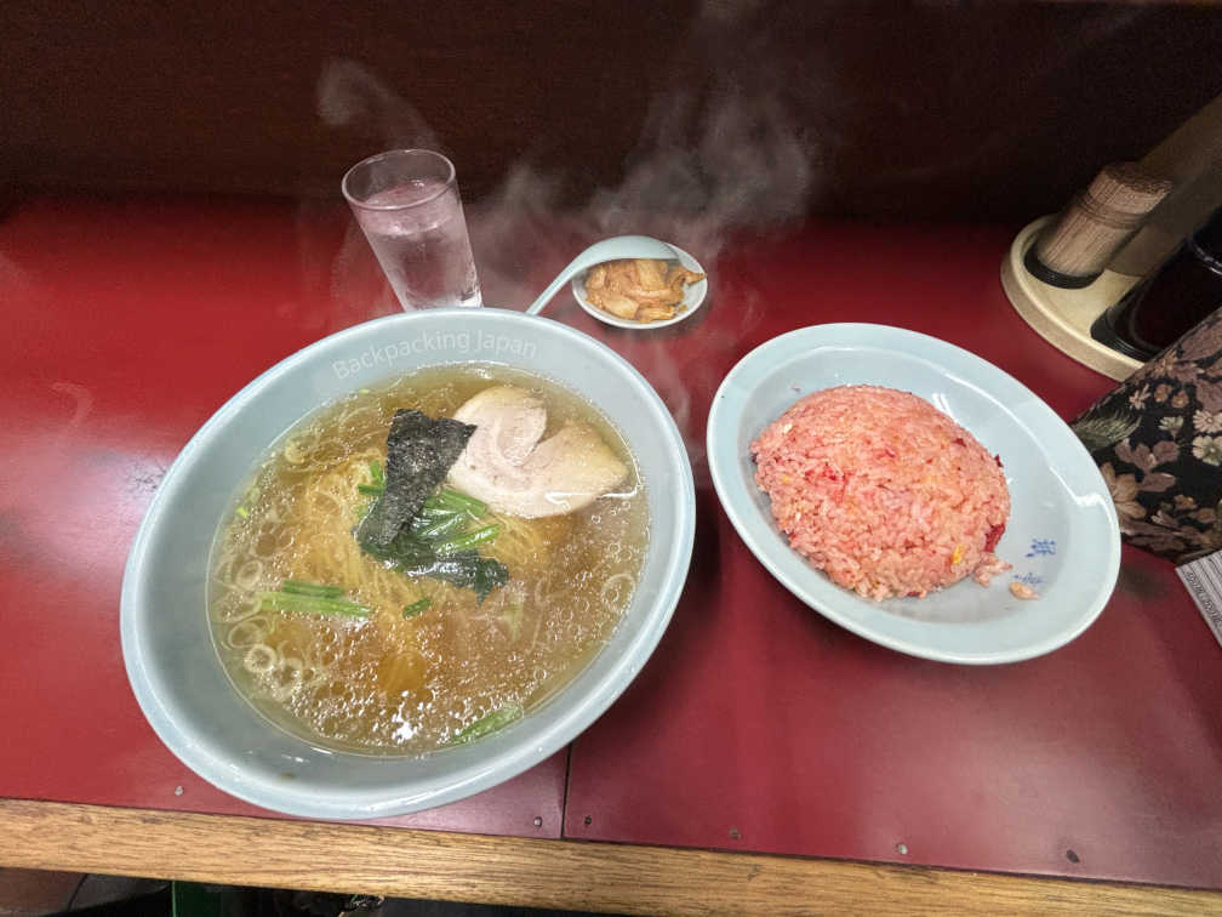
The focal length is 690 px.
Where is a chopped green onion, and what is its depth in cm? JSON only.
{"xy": [312, 604], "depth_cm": 29.3}
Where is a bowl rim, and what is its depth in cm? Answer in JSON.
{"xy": [510, 752], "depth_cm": 22.1}
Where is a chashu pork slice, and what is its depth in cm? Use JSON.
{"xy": [529, 459], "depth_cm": 33.4}
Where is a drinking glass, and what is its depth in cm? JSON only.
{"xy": [415, 226], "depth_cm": 35.6}
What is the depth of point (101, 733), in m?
0.279
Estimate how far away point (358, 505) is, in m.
0.322
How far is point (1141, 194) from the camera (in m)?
0.363
